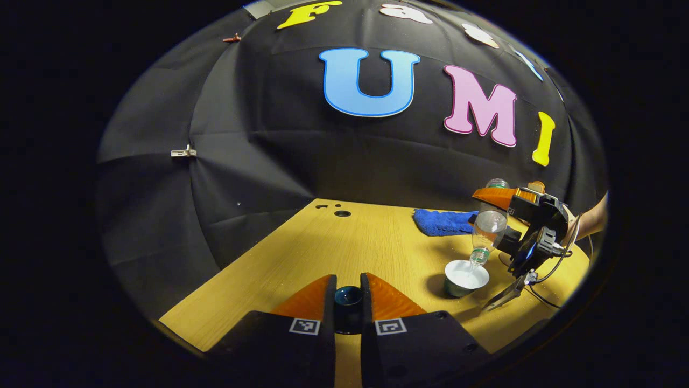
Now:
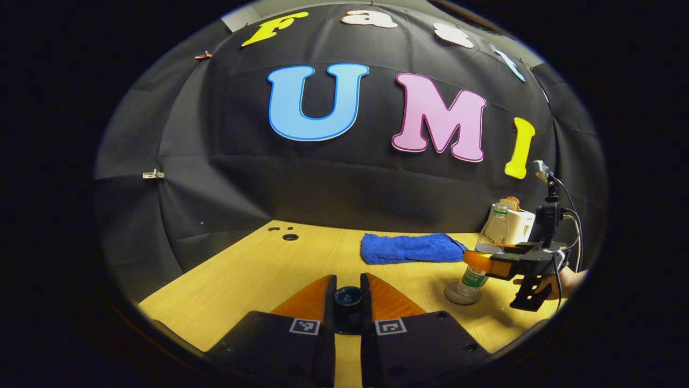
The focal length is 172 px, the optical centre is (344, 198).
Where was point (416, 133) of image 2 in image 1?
[463, 117]
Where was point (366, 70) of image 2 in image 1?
[417, 58]
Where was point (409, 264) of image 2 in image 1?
[462, 236]
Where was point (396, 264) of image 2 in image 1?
[452, 236]
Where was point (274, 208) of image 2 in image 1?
[318, 186]
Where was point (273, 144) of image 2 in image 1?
[327, 119]
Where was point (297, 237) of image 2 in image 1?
[349, 213]
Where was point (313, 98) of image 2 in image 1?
[369, 79]
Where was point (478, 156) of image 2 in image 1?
[512, 142]
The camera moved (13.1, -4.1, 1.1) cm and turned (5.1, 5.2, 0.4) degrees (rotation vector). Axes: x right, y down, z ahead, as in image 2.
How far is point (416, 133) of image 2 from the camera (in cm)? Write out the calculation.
Same point in image 1: (463, 117)
Lens distortion: too large to triangulate
Estimated depth ~ 45.6 cm
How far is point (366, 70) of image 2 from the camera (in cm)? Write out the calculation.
Same point in image 1: (417, 58)
Lens distortion: too large to triangulate
Estimated depth ~ 39.6 cm
